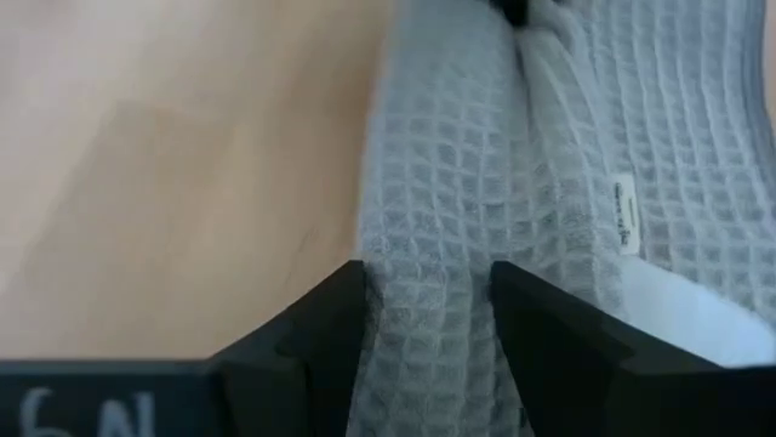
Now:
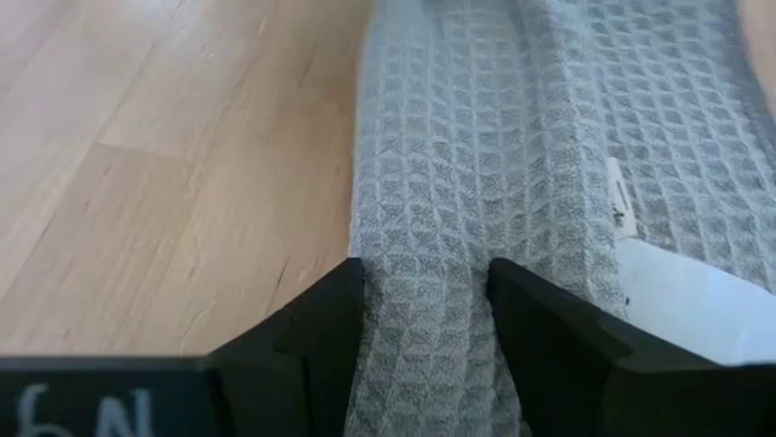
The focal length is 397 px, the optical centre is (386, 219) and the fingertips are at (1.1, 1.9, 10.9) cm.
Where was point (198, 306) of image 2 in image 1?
[210, 298]
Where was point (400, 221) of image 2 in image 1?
[402, 227]
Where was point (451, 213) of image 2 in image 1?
[453, 219]
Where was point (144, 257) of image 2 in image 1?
[158, 250]
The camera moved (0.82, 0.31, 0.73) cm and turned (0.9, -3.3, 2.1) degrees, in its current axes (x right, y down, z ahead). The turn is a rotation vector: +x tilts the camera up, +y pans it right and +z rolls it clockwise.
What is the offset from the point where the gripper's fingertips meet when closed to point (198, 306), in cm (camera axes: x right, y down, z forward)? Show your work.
In image 1: (210, 298)
Lens distortion: small
With the camera's turn undone = (210, 298) rotated by (-0.9, 3.3, -2.1) degrees = (239, 308)
Disparity in x = 239 - 198 = 41 px
Pixels from centre = 239 - 386 = -147 px
Depth = (focal length × move right - pixels from centre × move ahead) / disparity = (397 × 0.82 - (-147) × 0.73) / 41 = (325.54 - (-107.31)) / 41 = 432.85 / 41 = 10.6 cm
Right of the camera = (x - centre x) × depth / focal length = (198 - 386) × 10.6 / 397 = -5.0 cm
Down from the camera = (y - centre y) × depth / focal length = (306 - 219) × 10.6 / 397 = 2.3 cm
From the fingertips = (right, down, depth) - fingertips = (-5.0, 2.3, 10.6) - (1.1, 1.9, 10.9) = (-6.1, 0.4, -0.3) cm
Between the fingers? no
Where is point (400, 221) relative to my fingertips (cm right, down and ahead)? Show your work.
In image 1: (402, 227)
Lens distortion: small
With the camera's turn undone = (402, 227) rotated by (-0.9, 3.3, -2.1) degrees = (425, 232)
Disparity in x = 425 - 400 = 25 px
Pixels from centre = 425 - 386 = 39 px
Depth = (focal length × move right - pixels from centre × move ahead) / disparity = (397 × 0.82 - 39 × 0.73) / 25 = (325.54 - 28.47) / 25 = 297.07 / 25 = 11.9 cm
Right of the camera = (x - centre x) × depth / focal length = (400 - 386) × 11.9 / 397 = 0.4 cm
Down from the camera = (y - centre y) × depth / focal length = (221 - 219) × 11.9 / 397 = 0.1 cm
From the fingertips = (right, down, depth) - fingertips = (0.4, 0.1, 11.9) - (1.1, 1.9, 10.9) = (-0.7, -1.8, 1.0) cm
Between the fingers? no
